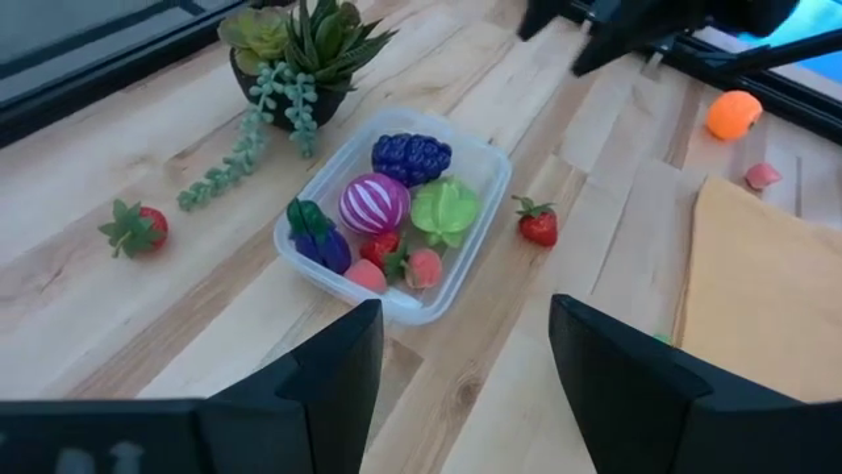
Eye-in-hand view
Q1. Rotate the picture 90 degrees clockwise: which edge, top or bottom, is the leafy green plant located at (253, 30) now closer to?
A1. top

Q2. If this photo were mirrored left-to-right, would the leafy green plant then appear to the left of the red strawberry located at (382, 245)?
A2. no

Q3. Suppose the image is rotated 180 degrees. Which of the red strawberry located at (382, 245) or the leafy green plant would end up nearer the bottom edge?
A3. the leafy green plant

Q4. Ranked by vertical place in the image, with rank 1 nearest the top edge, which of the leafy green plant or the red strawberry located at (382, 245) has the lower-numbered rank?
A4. the leafy green plant

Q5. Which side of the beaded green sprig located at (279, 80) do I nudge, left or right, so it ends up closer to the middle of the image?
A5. left

